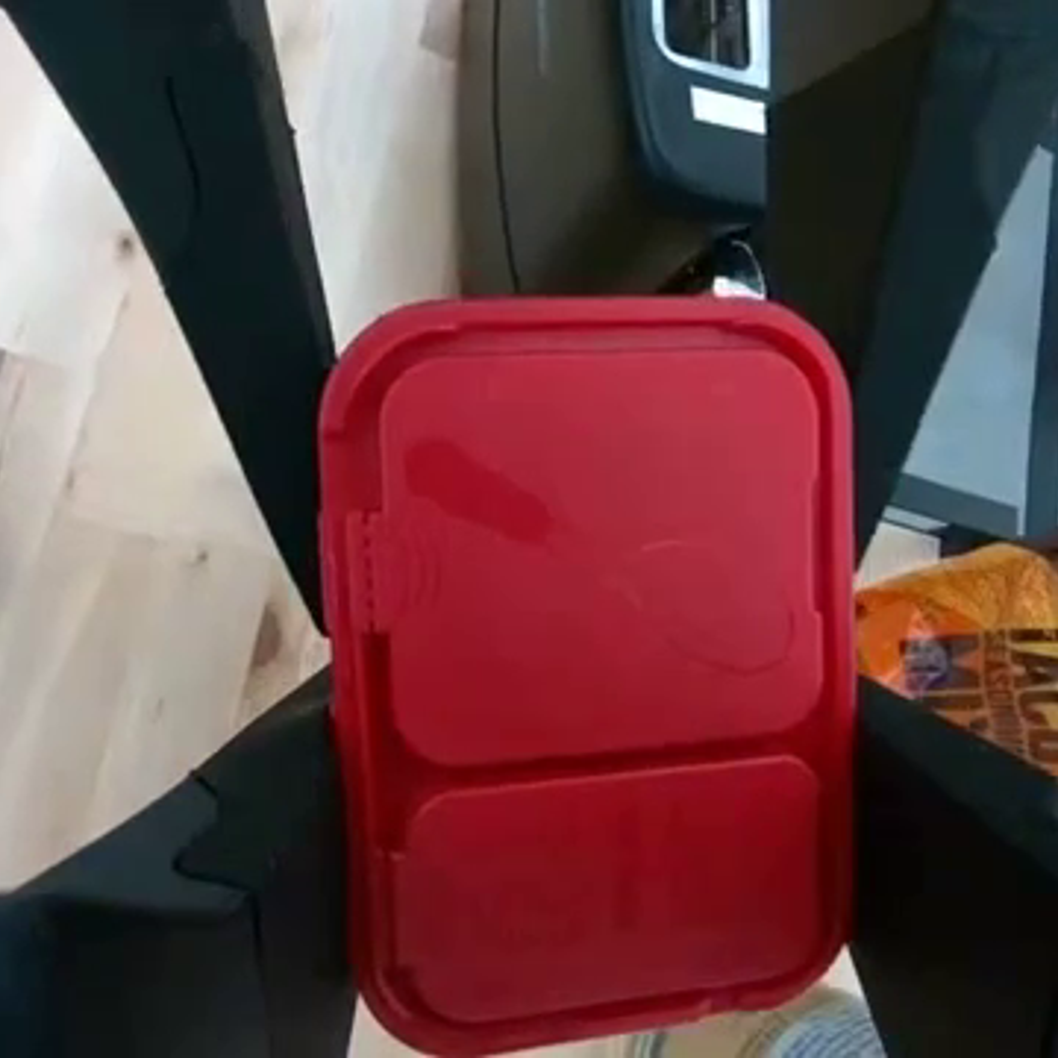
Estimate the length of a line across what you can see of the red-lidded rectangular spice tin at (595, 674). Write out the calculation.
Actual size ≈ 4.6 cm
Edges: (333, 681), (853, 668)
Apparent size = √((853 − 333)² + (681 − 668)²) = 520 px
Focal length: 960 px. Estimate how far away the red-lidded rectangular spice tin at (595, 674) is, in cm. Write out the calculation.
Distance from the camera = focal length × actual size ÷ apparent size = 960 × 4.6 ÷ 520 = 8.5 cm
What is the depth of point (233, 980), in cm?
5.9
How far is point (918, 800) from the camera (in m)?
0.079
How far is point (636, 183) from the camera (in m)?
0.305
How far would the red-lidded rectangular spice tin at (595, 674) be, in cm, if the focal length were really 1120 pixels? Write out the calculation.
Distance from the camera = focal length × actual size ÷ apparent size = 1120 × 4.6 ÷ 520 = 9.9 cm
